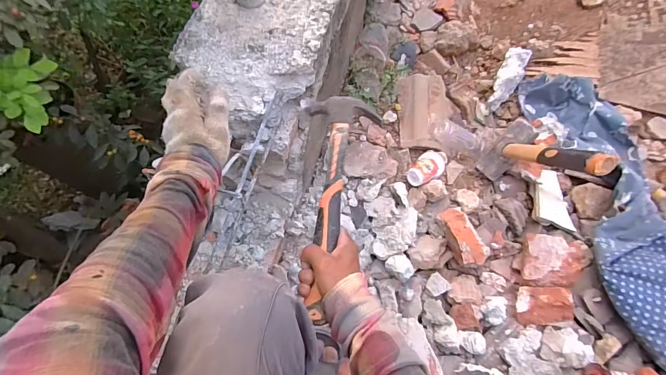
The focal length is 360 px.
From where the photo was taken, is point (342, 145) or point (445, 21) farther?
point (445, 21)

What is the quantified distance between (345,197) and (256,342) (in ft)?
1.681

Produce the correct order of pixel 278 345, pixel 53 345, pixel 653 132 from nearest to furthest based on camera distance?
pixel 53 345 < pixel 278 345 < pixel 653 132

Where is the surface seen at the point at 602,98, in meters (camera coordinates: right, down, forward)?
(0.672, -0.223, 0.888)

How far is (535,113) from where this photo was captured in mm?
918

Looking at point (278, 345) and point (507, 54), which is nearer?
point (278, 345)

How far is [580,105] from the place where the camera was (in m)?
0.882

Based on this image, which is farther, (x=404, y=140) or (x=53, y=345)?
(x=404, y=140)

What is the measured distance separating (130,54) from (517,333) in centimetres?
154.9

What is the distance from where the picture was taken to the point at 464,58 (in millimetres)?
989

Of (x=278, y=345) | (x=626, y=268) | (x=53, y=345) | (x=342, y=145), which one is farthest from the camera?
(x=626, y=268)

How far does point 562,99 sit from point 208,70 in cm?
84.3

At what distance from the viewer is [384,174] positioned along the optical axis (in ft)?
2.677

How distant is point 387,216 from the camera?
768mm

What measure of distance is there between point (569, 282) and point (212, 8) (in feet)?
2.685

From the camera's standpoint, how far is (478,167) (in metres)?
0.860

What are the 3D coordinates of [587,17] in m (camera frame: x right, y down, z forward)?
(0.679, -0.452, 0.949)

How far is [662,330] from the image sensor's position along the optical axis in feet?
2.036

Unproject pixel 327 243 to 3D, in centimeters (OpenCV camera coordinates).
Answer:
(-0.7, 7.1, 45.5)

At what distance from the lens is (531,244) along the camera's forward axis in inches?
29.35

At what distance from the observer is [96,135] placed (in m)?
0.846

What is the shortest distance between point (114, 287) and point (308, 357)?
0.652ft

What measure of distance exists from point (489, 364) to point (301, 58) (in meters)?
0.652
